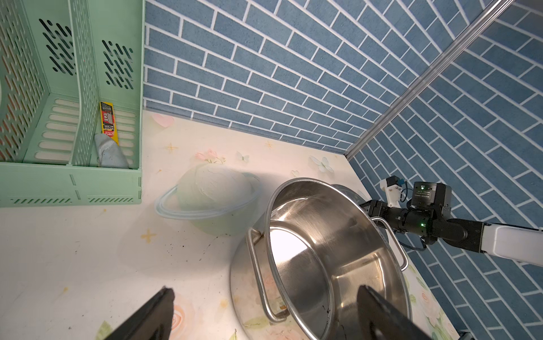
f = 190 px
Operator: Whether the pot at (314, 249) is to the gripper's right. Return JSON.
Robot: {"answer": true}
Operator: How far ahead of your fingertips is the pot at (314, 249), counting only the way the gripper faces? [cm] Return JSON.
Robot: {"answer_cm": 27.4}
